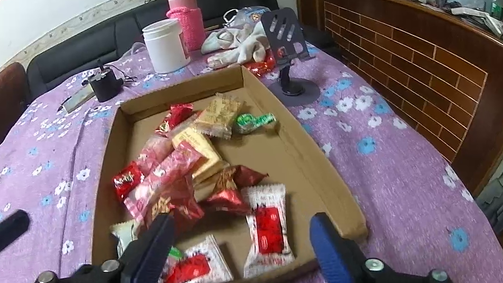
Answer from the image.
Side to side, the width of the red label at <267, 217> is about 2cm.
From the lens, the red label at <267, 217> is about 19cm away.
